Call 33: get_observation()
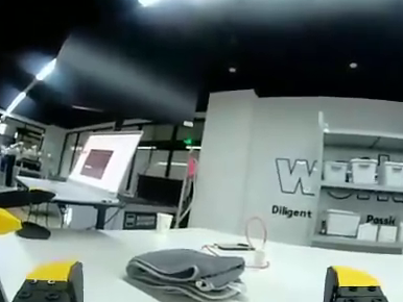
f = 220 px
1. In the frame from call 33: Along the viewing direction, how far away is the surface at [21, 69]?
308.8 centimetres.
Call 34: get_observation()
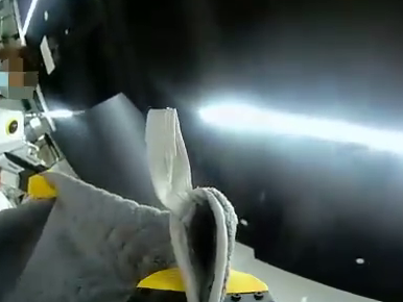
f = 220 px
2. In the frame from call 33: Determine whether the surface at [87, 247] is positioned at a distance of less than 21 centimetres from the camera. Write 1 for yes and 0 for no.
0
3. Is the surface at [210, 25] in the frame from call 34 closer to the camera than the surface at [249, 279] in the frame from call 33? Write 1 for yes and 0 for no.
0
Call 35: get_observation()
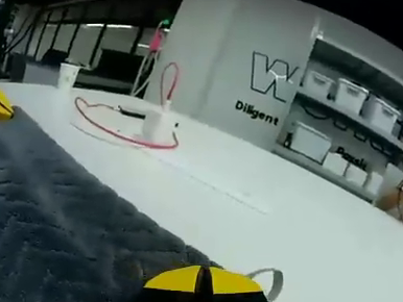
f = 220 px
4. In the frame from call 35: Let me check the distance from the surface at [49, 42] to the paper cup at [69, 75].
550.4 centimetres.
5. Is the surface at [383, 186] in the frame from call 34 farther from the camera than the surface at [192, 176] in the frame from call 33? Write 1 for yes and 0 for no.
0
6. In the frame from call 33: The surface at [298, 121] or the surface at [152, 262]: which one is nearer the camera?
The surface at [152, 262].
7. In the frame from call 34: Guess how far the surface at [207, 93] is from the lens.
220.7 centimetres.
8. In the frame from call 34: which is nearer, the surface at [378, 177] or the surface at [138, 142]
The surface at [138, 142].
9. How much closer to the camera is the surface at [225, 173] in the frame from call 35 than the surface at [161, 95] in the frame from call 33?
37.9 centimetres.
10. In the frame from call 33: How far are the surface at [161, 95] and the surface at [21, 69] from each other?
442.4 centimetres.
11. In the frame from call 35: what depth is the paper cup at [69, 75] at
58.3 centimetres.
